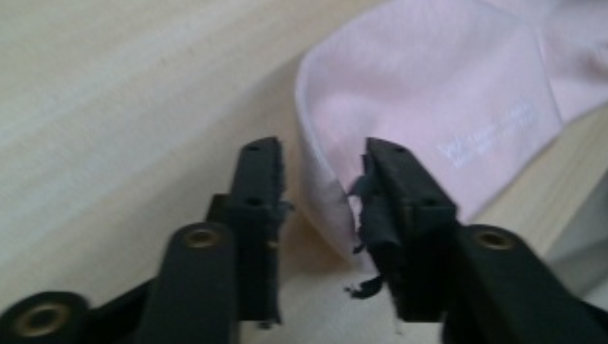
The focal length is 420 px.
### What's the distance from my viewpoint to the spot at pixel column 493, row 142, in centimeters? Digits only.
15.7

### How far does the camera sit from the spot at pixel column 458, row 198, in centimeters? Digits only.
14.5

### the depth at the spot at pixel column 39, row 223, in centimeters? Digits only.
11.0

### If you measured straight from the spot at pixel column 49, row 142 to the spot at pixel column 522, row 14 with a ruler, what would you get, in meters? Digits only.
0.184

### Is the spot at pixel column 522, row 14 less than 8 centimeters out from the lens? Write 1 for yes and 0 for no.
0

